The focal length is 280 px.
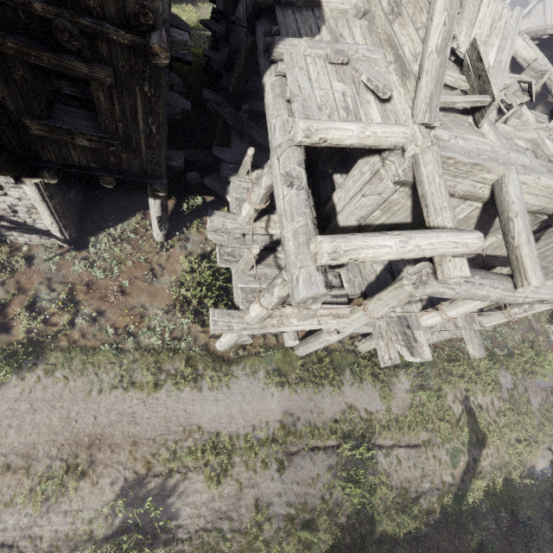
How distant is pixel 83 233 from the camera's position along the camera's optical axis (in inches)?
304

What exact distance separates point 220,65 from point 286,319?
334 inches

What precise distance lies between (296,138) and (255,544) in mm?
8704

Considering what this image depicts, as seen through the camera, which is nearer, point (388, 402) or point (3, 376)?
point (3, 376)

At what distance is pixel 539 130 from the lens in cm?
707

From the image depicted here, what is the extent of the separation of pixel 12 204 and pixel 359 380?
998 cm

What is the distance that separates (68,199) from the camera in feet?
22.5

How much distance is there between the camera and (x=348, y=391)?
8.48 metres

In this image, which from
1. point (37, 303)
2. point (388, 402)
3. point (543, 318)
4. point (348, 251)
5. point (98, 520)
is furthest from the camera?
point (543, 318)

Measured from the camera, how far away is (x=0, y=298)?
662cm

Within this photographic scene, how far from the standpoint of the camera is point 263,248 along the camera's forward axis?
6.79 m

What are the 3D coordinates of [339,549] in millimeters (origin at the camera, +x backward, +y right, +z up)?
(-6957, 1576, -6859)

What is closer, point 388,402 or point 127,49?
point 127,49

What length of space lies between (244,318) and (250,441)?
11.8 ft

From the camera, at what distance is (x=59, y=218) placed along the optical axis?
644 centimetres

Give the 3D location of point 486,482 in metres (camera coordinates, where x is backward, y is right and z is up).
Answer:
(-8.99, 6.84, -6.70)

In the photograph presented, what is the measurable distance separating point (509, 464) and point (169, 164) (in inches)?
568

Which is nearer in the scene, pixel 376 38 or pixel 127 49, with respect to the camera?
pixel 127 49

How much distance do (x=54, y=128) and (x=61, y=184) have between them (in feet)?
7.71

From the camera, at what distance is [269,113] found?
5.41 metres

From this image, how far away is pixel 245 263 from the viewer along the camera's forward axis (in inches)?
232

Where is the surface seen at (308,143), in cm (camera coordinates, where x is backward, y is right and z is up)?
(-481, 55, 231)

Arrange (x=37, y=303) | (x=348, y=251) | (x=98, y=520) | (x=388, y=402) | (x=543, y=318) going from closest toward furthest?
1. (x=348, y=251)
2. (x=98, y=520)
3. (x=37, y=303)
4. (x=388, y=402)
5. (x=543, y=318)
